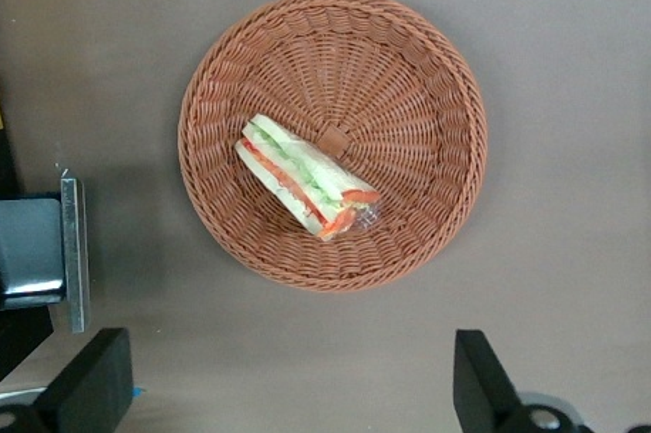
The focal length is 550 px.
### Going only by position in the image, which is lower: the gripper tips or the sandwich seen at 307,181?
the gripper tips

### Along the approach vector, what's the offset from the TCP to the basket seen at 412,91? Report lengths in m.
0.400 meters

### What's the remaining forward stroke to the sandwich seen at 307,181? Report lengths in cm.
32.2 centimeters

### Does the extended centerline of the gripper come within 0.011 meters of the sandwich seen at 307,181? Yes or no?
no

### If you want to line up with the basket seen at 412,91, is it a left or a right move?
right

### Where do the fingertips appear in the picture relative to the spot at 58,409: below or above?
above

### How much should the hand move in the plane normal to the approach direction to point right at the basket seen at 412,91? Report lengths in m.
right 0.089 meters, up 0.057 meters

